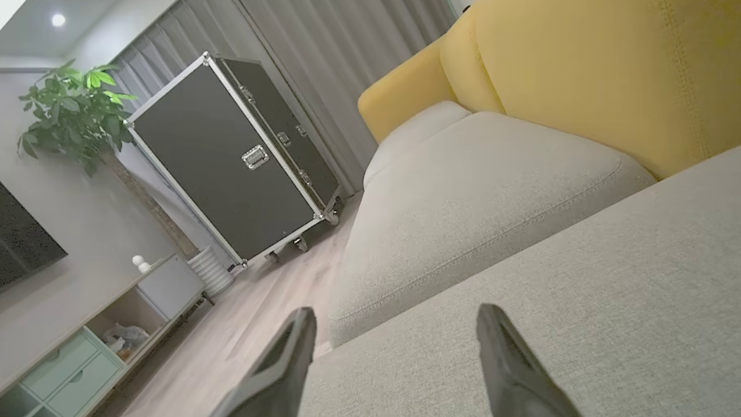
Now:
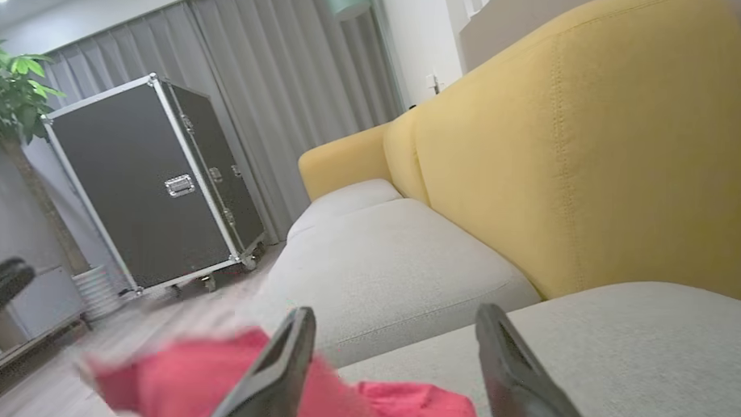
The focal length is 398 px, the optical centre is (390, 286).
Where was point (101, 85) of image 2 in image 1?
[163, 78]
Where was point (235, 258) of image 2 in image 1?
[319, 216]
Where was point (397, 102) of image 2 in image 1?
[447, 11]
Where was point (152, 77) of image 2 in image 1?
[206, 56]
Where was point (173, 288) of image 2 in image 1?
[272, 255]
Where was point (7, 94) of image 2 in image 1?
[91, 110]
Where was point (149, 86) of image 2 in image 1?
[205, 65]
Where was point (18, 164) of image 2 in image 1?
[117, 171]
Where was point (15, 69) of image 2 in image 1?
[90, 84]
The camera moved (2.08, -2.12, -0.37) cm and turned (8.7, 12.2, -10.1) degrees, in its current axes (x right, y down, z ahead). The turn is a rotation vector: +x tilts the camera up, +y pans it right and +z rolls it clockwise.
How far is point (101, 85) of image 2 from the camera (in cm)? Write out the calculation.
Match in image 1: (163, 78)
Lens distortion: too large to triangulate
Estimated depth ≈ 313.5 cm
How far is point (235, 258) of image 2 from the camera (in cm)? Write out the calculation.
Match in image 1: (319, 216)
Lens distortion: small
Without the rotation = (319, 216) rotated by (-8.7, -12.2, 10.1) degrees = (238, 255)
Parallax in x = 238 - 235 = 3 px, too small to triangulate
Estimated depth ≈ 255.7 cm
